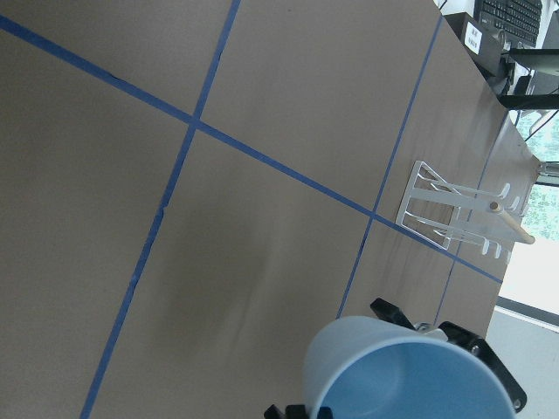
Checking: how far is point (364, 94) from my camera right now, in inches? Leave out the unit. 25.5
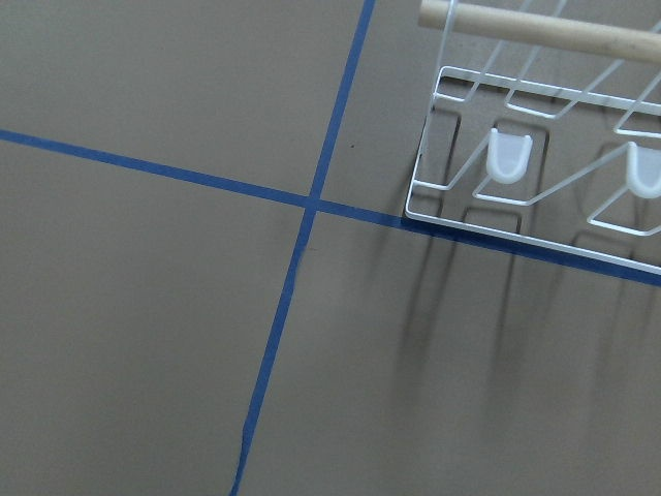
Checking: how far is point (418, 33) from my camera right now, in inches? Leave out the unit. 16.6
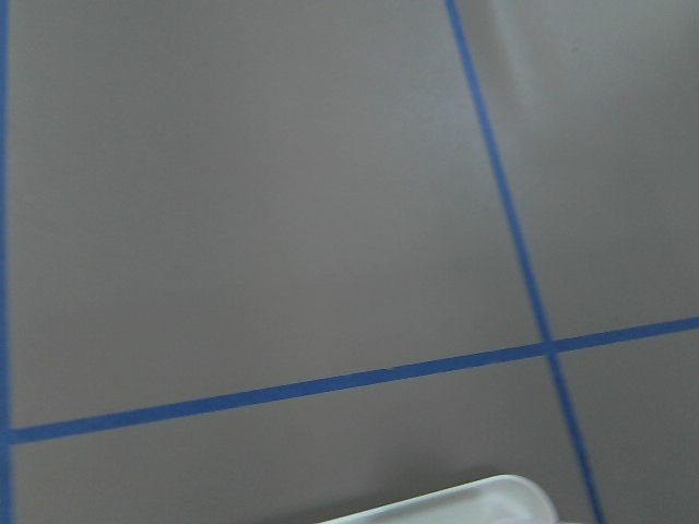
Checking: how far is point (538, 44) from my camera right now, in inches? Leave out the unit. 20.6
